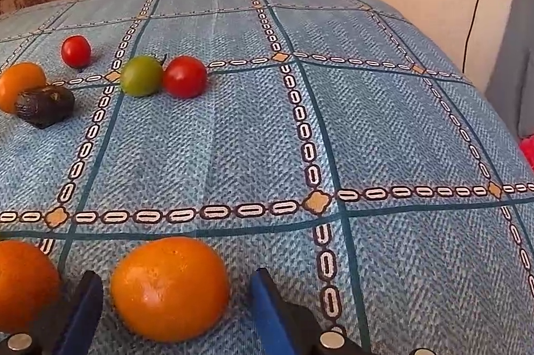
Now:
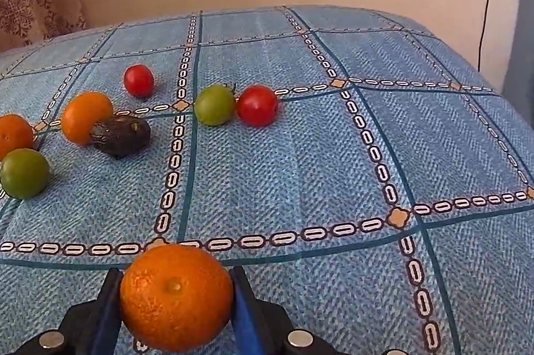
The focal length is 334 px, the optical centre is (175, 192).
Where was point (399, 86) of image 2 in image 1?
[351, 64]
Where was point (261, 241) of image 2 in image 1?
[158, 216]
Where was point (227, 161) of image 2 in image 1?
[143, 132]
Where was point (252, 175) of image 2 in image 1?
[165, 147]
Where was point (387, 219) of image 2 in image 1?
[304, 203]
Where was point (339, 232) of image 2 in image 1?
[245, 212]
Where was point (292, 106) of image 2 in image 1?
[224, 79]
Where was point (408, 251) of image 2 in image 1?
[323, 241]
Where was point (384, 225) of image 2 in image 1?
[299, 208]
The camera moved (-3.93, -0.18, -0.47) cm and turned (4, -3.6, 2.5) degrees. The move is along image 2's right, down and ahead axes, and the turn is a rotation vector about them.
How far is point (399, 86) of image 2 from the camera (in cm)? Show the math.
In image 1: (351, 64)
Lens distortion: too large to triangulate
Estimated depth ≈ 21.5 cm
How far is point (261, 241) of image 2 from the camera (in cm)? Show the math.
In image 1: (158, 216)
Lens distortion: small
With the camera's turn undone = (158, 216) rotated by (-4, 3.6, -2.5) degrees = (181, 240)
Shift in x = 181 − 261 = -80 px
Pixels from centre = 181 − 175 = 6 px
Depth = (focal length × move right − pixels from centre × move ahead) ÷ shift = (334 × (-3.93) − 6 × (-0.47)) ÷ (-80) = (-1312.62 − (-2.82)) ÷ (-80) = -1309.8 ÷ (-80) = 16.4 cm
